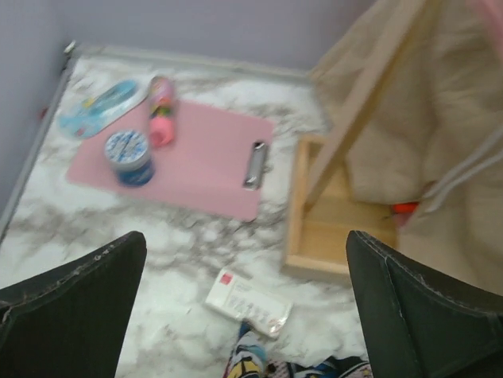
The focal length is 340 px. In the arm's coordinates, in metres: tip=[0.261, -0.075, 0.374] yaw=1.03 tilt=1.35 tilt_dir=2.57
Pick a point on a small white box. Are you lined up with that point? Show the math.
Small white box: pixel (243, 302)
Spot straight below the gripper: (221, 329)
Error right in the picture ≈ 0.027 m
Error up in the picture ≈ 0.031 m
Picture right, in the arm's axes = (cos(yaw), sin(yaw)) = (cos(1.03), sin(1.03)) = (0.515, 0.857)
Picture up, in the arm's axes = (-sin(yaw), cos(yaw)) = (-0.857, 0.515)
Move = error right × picture right + error up × picture up = 0.027 × (0.515, 0.857) + 0.031 × (-0.857, 0.515) = (-0.013, 0.039) m
New position = tip + move = (0.261, -0.075) + (-0.013, 0.039) = (0.248, -0.036) m
Distance to move = √((-0.013)² + 0.039²) = 0.041 m
Lined up (within 0.02 m)? 0.041 ≥ 0.02, so no
